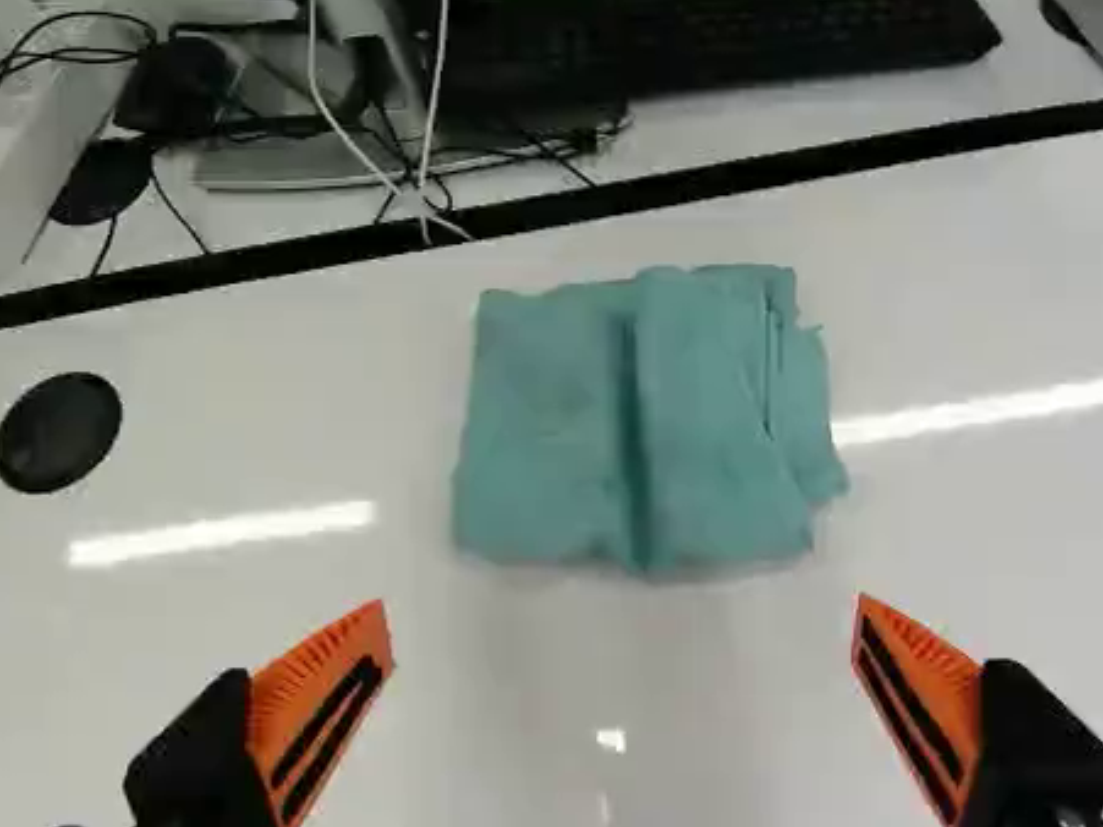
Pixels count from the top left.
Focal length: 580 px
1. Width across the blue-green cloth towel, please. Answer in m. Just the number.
0.222
